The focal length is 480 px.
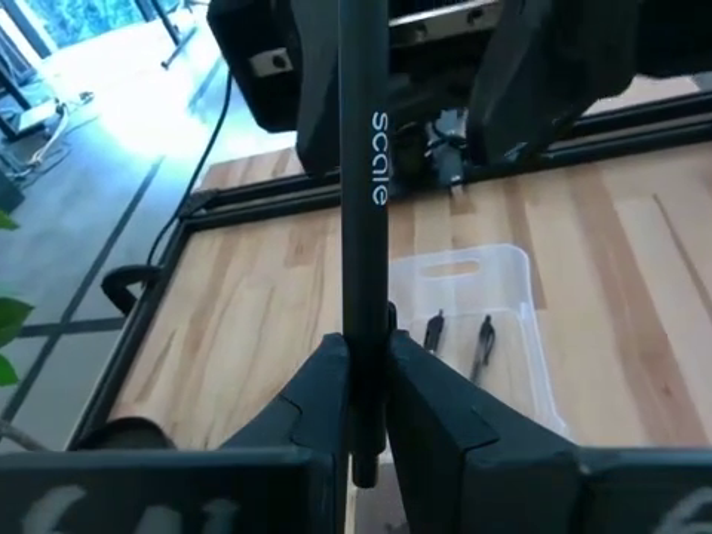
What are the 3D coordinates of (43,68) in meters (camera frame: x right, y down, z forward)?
(-3.002, -1.906, 4.382)

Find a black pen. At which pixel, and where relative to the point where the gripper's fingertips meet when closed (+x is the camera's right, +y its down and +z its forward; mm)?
(358, 177), offset (-1, -36, -23)

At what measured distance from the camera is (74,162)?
3.402 meters

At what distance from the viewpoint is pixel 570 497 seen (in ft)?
0.126

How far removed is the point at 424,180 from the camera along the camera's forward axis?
651mm

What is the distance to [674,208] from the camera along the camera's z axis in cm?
53.3

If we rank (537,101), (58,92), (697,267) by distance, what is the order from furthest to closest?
(58,92) > (697,267) > (537,101)

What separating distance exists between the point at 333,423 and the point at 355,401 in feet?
0.109

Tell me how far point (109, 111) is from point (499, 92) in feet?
14.902

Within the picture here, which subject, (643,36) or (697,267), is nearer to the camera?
(643,36)

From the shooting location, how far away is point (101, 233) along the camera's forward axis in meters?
2.563

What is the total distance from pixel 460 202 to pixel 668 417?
332mm

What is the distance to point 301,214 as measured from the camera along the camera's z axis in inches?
27.97

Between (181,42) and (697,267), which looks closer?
(697,267)

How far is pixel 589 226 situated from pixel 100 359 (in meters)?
1.895

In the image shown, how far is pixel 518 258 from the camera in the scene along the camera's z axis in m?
0.542

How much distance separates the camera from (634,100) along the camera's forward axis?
0.659 meters

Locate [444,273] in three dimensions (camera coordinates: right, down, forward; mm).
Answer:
(99, 8, 557)
